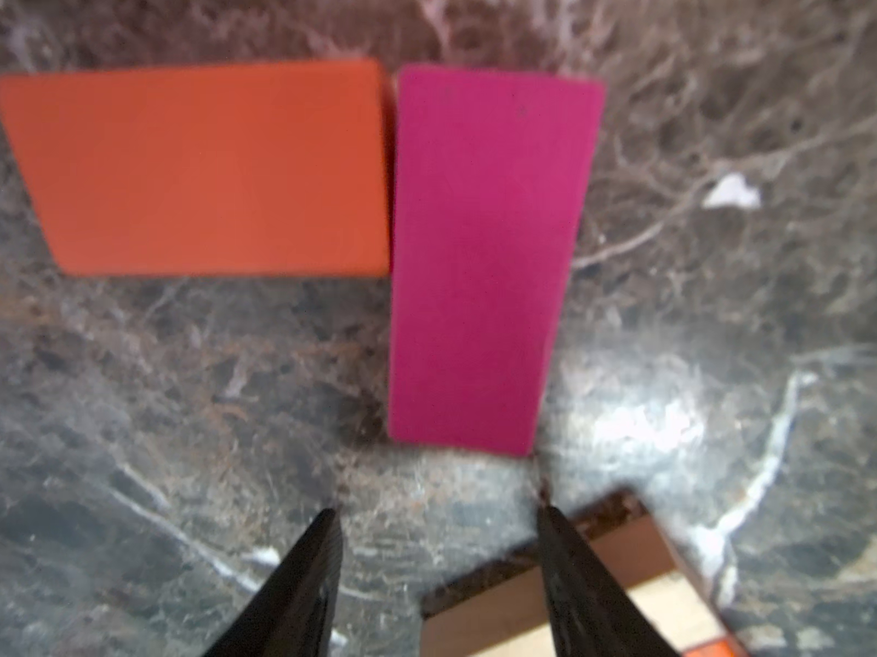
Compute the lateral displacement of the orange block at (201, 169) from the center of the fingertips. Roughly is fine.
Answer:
0.04 m to the left
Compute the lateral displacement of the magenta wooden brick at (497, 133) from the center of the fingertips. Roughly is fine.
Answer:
0.01 m to the right
